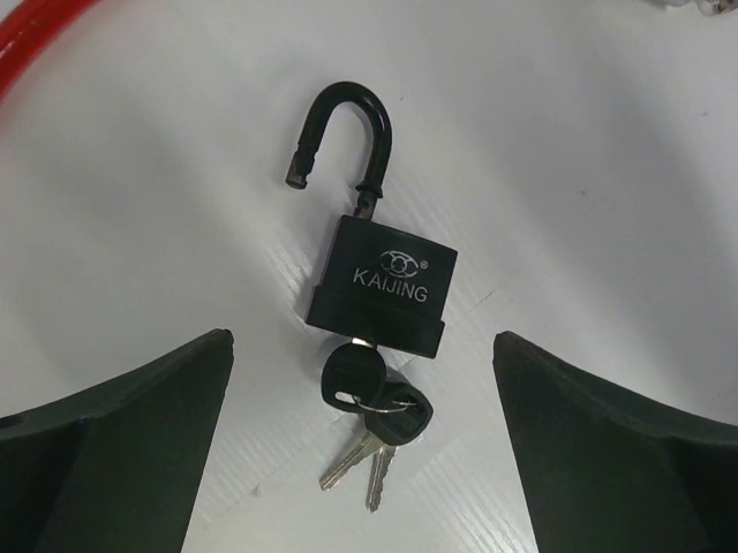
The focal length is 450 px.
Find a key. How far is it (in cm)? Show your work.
Pixel: (354, 371)
Edge pixels: (322, 373), (385, 381)
Apparent size = √((385 - 322)² + (381 - 373)²) = 64 px
Real size ≈ 2.7 cm
Distance = focal length · real size / apparent size = 450 · 2.7 / 64 = 19.0 cm
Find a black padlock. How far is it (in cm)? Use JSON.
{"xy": [381, 294], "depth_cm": 17.8}
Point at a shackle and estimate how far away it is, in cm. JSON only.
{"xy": [339, 92], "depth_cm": 17.6}
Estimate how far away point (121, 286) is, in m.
0.177
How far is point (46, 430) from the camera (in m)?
0.069
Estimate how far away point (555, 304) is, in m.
0.231
